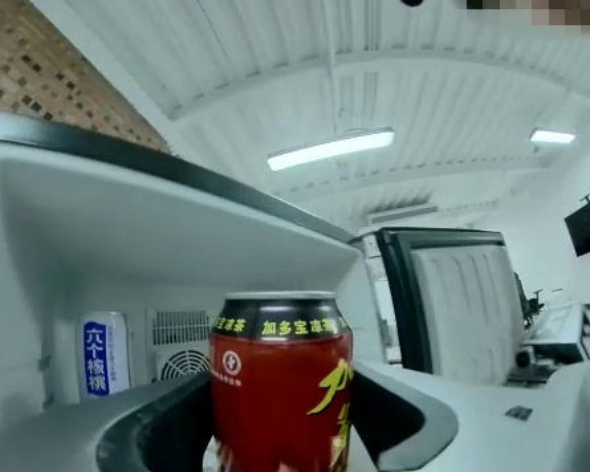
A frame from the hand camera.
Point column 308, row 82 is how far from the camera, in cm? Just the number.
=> 167.0
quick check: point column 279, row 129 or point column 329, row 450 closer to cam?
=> point column 329, row 450
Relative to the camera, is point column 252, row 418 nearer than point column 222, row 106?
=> yes
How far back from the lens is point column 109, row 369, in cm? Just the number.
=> 11.2
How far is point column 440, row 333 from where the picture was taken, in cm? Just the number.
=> 25.0
